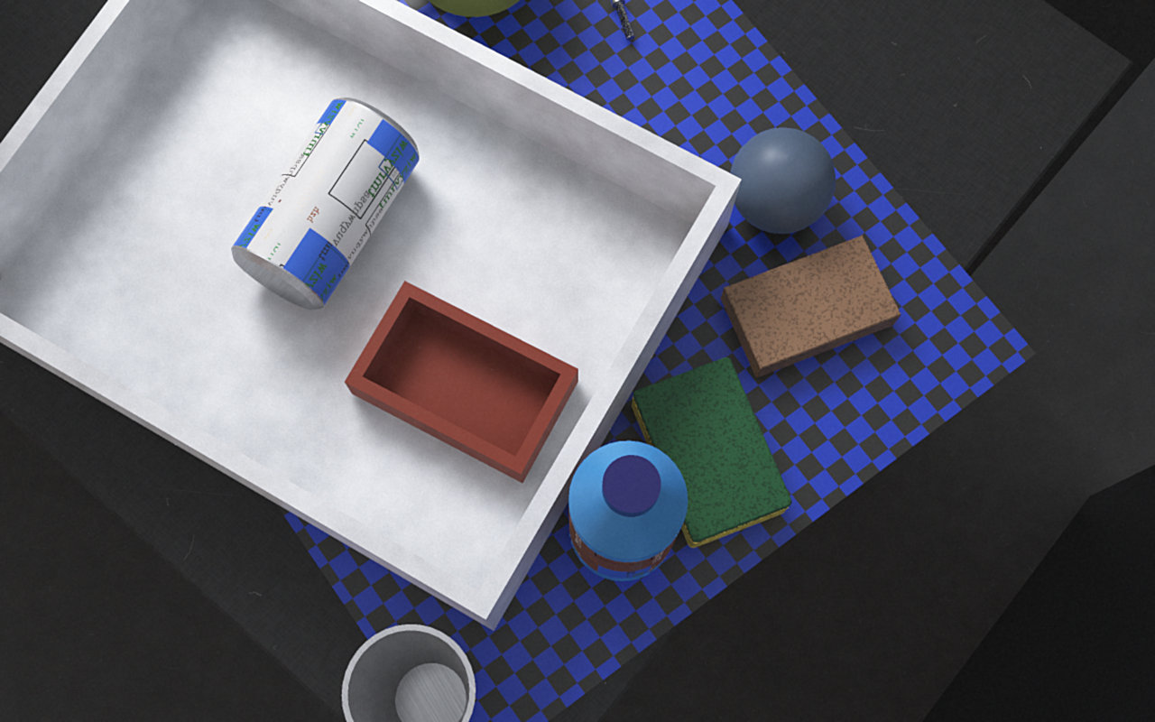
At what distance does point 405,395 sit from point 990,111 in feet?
1.423

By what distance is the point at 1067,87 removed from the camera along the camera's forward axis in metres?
0.905

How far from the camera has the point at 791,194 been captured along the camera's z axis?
2.683 ft

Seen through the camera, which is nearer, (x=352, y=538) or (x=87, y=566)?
(x=352, y=538)

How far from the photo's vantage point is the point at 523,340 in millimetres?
851

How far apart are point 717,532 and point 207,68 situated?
18.17 inches

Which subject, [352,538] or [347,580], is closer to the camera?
[352,538]

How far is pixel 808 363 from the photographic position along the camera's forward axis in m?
0.850

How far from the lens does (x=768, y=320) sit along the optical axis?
83.4 centimetres

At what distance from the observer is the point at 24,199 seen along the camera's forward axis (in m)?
0.841

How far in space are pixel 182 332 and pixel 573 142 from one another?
0.277 metres

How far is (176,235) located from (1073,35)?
0.618 m

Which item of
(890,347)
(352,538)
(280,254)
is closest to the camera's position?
(352,538)

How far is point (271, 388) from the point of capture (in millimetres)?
842

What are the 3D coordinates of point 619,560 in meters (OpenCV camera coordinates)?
(0.023, 0.108, 0.726)

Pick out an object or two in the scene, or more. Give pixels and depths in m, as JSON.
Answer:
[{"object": "box", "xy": [809, 306], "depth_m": 0.837}, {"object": "ball", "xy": [783, 180], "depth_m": 0.816}]

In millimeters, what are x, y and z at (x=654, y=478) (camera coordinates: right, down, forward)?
(39, 60, 682)

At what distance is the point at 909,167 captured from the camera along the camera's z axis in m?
0.888
